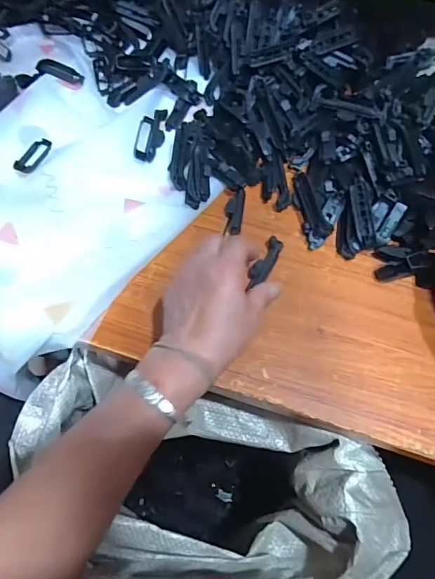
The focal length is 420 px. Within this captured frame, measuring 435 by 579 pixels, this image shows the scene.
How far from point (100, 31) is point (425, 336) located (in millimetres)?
544

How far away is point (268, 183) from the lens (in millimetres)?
471

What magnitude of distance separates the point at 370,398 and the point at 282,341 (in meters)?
0.10

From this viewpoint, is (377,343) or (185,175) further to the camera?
(185,175)

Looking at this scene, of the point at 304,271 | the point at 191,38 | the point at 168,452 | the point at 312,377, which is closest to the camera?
the point at 312,377

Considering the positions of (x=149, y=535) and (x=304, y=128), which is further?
(x=304, y=128)

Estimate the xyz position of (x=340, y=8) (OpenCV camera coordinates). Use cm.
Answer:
(13.8, -31.5, 47.4)

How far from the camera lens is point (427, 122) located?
44.9cm

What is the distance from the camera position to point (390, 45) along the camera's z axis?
0.48 metres

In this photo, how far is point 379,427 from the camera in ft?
1.25

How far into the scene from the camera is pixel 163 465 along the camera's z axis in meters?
0.66

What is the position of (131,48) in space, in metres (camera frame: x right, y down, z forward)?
(-0.110, -0.310, 0.543)

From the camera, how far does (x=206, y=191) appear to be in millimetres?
467

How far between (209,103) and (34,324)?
337 mm

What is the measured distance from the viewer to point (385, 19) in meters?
0.47

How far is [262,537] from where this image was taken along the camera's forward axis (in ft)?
1.47

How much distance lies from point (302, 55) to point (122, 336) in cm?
36.2

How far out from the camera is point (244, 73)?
0.51m

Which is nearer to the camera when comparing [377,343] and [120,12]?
[377,343]

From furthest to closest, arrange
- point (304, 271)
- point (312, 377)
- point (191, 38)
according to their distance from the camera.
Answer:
1. point (191, 38)
2. point (304, 271)
3. point (312, 377)

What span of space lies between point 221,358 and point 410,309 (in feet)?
0.70

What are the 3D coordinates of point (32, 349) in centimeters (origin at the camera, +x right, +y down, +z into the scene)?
(-18.0, 5.8, 41.2)

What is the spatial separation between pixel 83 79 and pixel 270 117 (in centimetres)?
24.5
